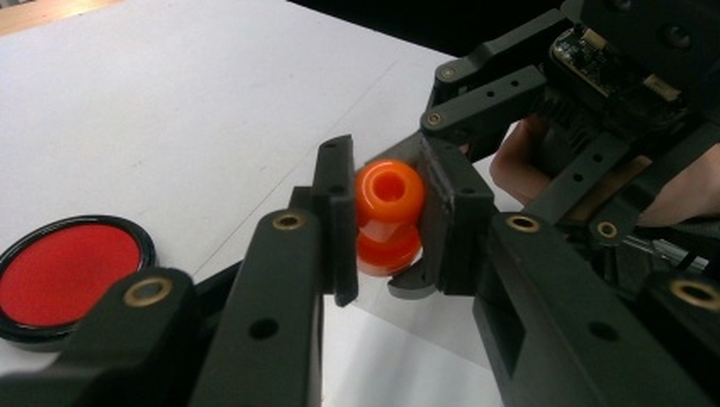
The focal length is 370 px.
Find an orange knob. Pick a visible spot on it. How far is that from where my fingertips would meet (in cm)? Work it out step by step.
Where the fingertips would meet: pixel (376, 187), depth ~ 10.8 cm
Orange knob: pixel (388, 182), depth ~ 9.8 cm
Ahead = object depth - fingertip depth = 9.8 - 10.8 = -1.0 cm
Right of the fingertips ~ 0.3 cm
Down from the fingertips ~ -0.1 cm
Straight-line distance = sqrt(ahead**2 + right**2 + down**2) = sqrt((-1.0)**2 + 0.3**2 + (-0.1)**2) = 1.0 cm
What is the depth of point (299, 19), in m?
0.439
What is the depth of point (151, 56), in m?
0.332
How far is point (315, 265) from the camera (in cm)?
6.2
